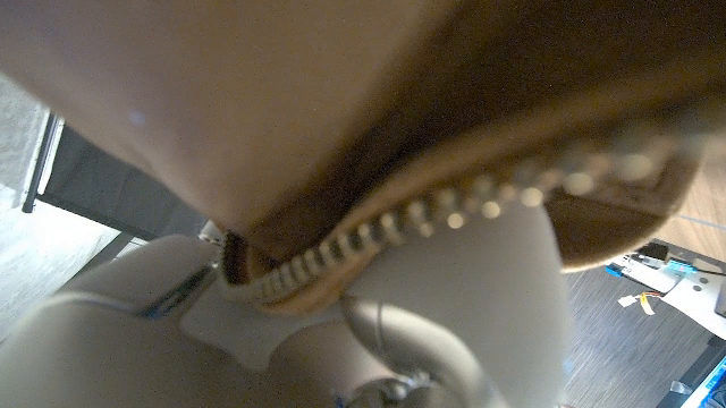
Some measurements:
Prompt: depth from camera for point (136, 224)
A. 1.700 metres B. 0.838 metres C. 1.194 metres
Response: B.

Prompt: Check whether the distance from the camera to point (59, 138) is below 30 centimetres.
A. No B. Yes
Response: A.

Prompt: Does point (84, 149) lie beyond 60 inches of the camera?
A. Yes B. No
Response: B.

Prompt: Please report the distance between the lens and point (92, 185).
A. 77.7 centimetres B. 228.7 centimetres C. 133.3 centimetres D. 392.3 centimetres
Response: A.

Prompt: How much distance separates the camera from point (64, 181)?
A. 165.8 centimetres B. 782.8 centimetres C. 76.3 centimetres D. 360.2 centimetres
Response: C.

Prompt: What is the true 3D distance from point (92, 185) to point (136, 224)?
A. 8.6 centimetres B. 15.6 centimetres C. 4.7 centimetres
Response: B.

